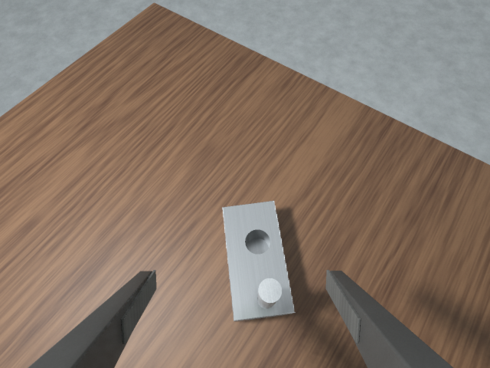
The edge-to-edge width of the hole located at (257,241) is 21 millimetres.
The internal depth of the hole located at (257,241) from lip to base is 27 millimetres.
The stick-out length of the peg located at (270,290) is 61 millimetres.
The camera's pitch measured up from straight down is 26 degrees.
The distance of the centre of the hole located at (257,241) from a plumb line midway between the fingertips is 45 millimetres.
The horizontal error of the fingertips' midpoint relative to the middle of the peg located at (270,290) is 16 millimetres.
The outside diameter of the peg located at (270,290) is 14 millimetres.
